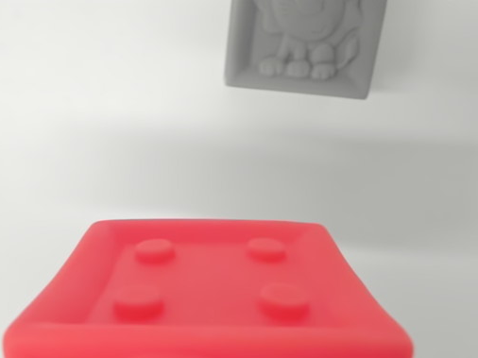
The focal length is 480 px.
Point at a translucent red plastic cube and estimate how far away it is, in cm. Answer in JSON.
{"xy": [179, 335], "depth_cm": 6.7}
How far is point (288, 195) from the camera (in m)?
0.247
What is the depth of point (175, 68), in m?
0.230
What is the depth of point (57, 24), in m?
0.225
